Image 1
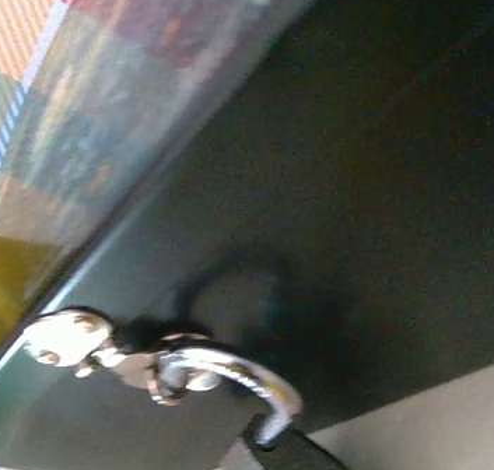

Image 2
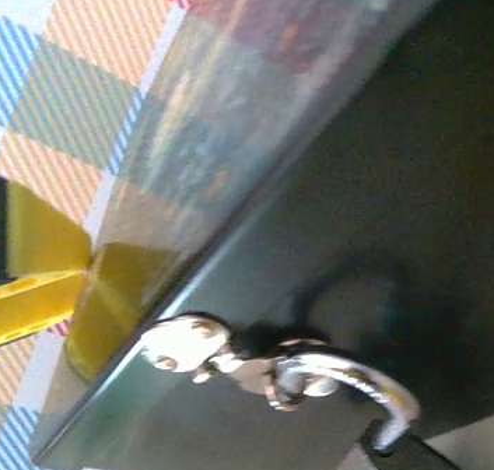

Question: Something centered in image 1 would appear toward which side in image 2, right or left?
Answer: Right

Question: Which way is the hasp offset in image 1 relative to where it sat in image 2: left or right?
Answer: Left

